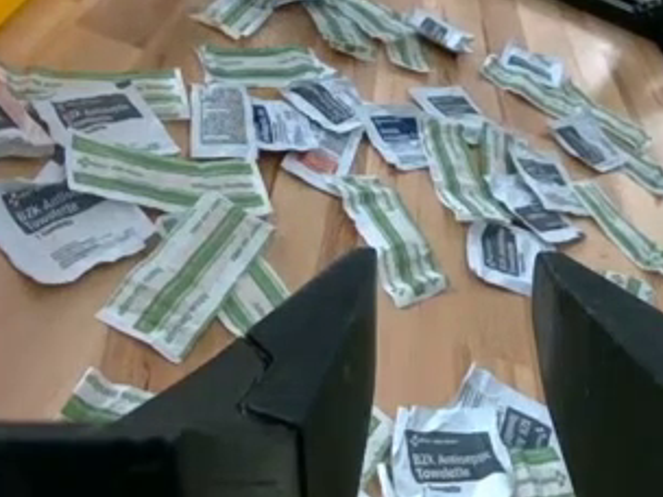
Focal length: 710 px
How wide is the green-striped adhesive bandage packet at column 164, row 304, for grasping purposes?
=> about 3.5 centimeters
